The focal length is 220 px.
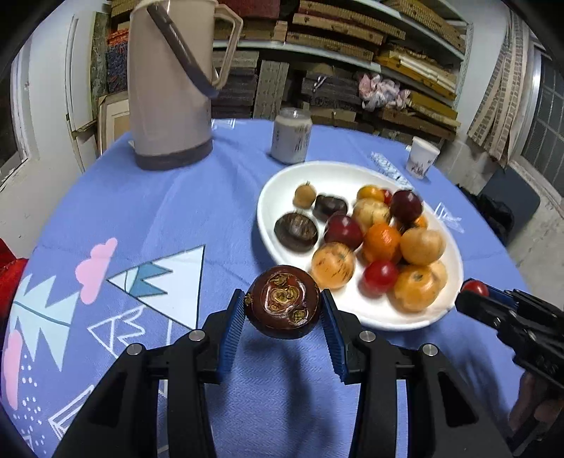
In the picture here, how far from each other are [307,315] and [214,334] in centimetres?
4.6

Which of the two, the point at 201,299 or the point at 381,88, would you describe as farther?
the point at 381,88

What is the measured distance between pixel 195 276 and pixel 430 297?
0.215m

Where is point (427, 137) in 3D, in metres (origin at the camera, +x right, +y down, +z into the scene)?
(1.062, -0.753, 1.198)

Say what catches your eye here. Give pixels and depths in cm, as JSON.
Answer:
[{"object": "counter", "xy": [148, 211], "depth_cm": 23.9}, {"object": "tall beige flask", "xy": [169, 88], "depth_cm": 22.5}, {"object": "paper cup", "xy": [422, 157], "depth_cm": 39.4}, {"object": "white plate", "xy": [279, 190], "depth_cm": 25.2}, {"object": "dark brown round fruit", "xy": [283, 302], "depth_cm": 10.6}]

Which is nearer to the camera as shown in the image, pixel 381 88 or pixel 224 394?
pixel 224 394

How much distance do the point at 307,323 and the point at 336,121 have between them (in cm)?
138.8

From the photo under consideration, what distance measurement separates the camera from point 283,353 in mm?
151

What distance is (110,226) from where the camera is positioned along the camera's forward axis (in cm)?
21.1

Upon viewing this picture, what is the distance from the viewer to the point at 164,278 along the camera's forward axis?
0.181 metres

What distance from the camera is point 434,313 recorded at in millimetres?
153

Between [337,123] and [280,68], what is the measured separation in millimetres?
500

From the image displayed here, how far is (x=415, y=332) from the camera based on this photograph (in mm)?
171

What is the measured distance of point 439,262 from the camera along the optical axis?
187mm

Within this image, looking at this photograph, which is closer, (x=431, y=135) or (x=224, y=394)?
(x=224, y=394)

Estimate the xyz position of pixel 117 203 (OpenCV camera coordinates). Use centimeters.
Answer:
(-23.6, -5.2, 24.1)

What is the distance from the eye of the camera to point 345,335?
0.079 meters

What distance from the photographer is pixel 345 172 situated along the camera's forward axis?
0.310 meters
